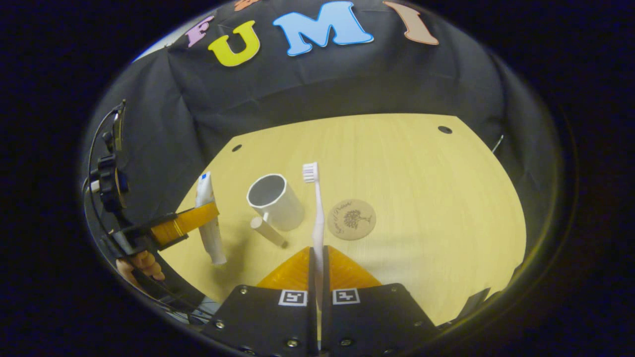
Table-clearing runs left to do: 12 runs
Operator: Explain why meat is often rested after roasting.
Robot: Resting helps the meat hold on to its juices when it is sliced.
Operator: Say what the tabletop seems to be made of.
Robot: Light wood or wood laminate.
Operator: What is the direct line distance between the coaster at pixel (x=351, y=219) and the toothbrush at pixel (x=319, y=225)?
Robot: It comes to 13.8 cm.
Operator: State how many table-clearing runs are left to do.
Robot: 12 runs
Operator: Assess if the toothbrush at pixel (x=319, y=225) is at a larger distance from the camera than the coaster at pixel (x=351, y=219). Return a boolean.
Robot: false
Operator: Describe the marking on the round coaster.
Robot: A dark tree-like design with lettering.
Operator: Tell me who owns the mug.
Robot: Can't tell from the photo.
